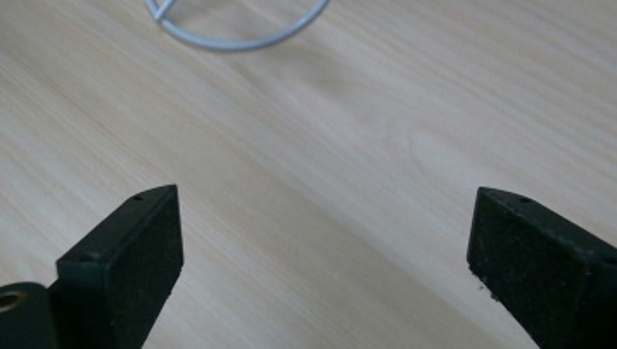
Based on this photo, what's the distance between the spot at (80, 284) and the spot at (87, 247), in m?
Answer:
0.007 metres
Compared with the spot at (80, 284), is the spot at (284, 45) farther from the camera?
Answer:
yes
Pick the nearer of the spot at (552, 25) and the spot at (339, 280).
Answer:
the spot at (339, 280)
Between the spot at (282, 178) and the spot at (87, 247), what's closest to the camera?
Answer:
the spot at (87, 247)
Using depth, how far is the spot at (339, 280) from the spot at (282, 178), in m?
Answer:
0.065 metres
dist the spot at (284, 45) to the spot at (569, 156), in m?
Answer:
0.180 metres
Compute the depth of the spot at (569, 156) in camera coordinates. Use m.
Answer:
0.218 metres
